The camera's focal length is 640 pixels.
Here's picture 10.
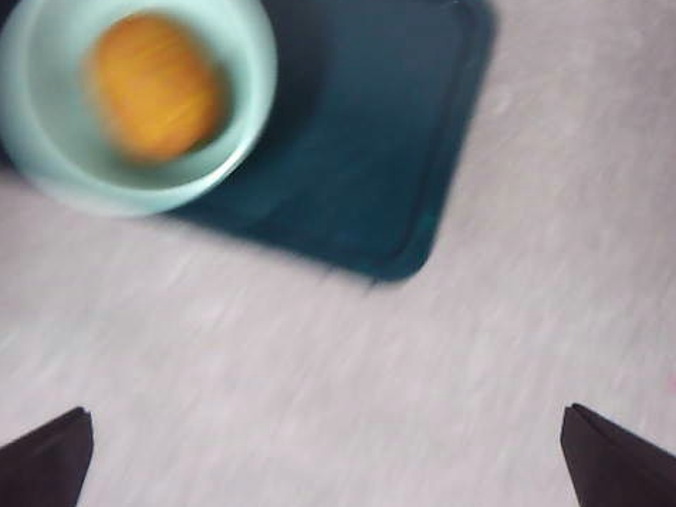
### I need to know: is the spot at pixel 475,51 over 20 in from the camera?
No

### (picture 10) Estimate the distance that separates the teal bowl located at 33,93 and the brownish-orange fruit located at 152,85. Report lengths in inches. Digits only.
2.2

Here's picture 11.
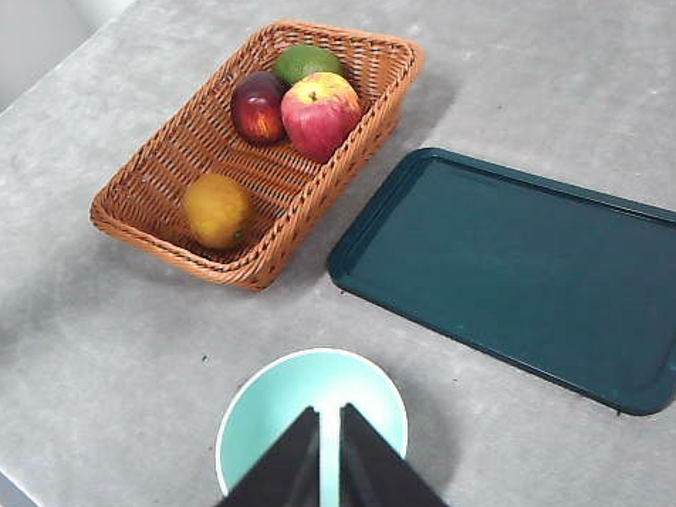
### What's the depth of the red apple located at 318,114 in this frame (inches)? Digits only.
21.7

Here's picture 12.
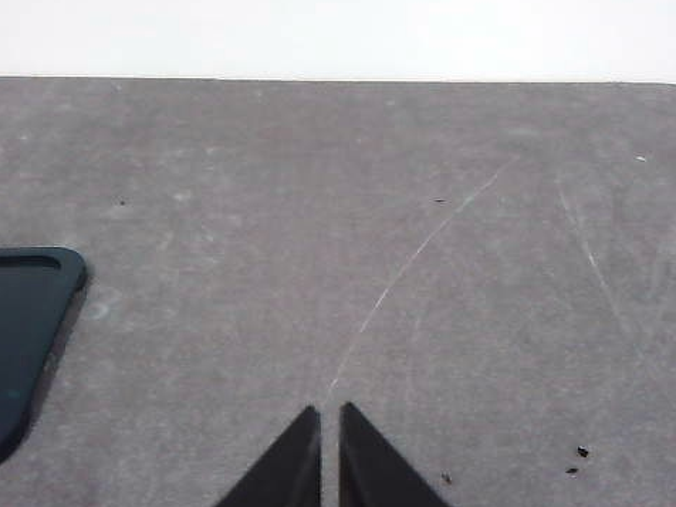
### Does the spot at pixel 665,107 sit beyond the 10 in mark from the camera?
Yes

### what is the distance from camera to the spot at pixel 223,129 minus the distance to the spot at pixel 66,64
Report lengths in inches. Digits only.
-4.0

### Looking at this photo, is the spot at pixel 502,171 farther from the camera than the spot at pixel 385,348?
Yes

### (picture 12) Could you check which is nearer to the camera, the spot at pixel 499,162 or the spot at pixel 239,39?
spot at pixel 499,162

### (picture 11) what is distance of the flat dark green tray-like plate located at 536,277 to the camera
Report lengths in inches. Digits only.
18.8

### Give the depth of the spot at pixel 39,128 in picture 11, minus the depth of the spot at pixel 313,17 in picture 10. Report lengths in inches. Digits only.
16.6

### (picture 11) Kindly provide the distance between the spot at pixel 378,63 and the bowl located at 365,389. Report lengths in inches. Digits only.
13.1

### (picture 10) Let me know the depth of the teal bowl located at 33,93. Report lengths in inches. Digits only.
12.0

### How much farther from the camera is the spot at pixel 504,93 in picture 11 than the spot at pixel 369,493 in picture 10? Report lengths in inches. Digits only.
11.0

